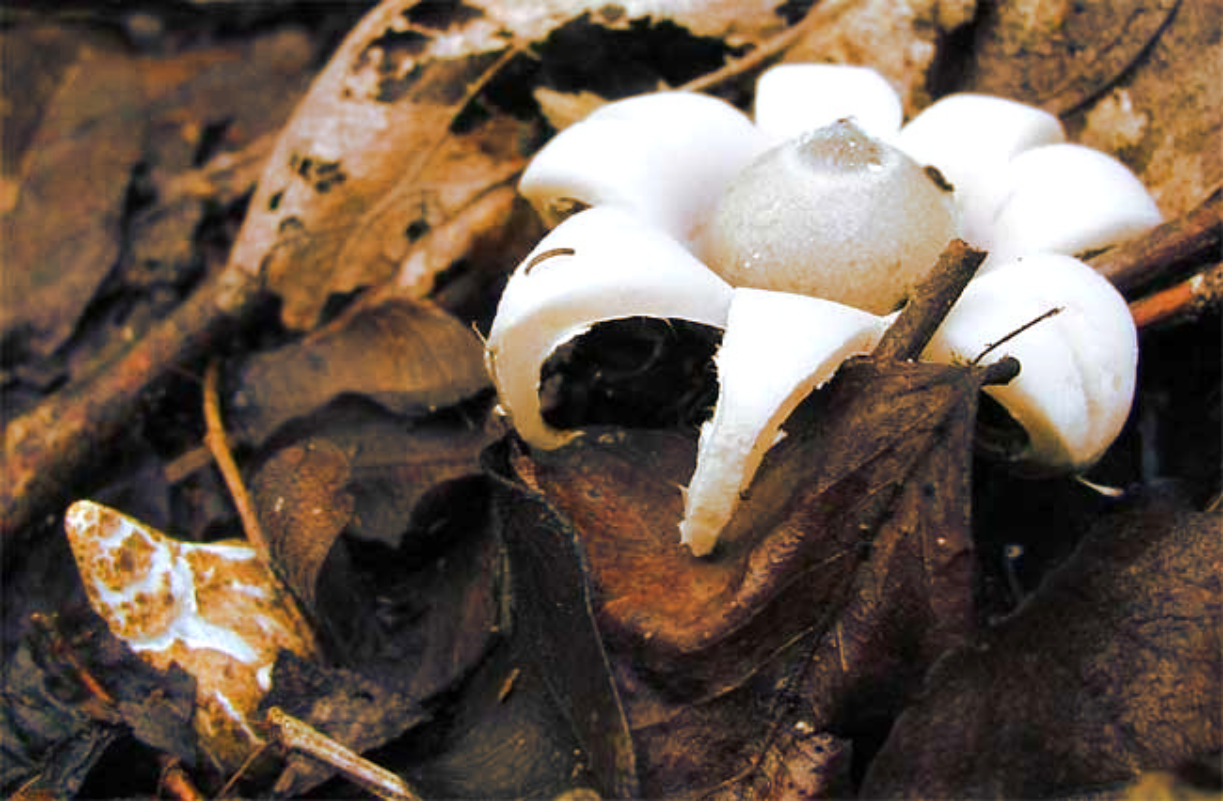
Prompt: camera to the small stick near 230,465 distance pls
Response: 20 centimeters from the camera.

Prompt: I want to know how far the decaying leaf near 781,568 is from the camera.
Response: About 15 centimeters.

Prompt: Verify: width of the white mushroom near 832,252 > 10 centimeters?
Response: No.

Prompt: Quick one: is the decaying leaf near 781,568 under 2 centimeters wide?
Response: No.

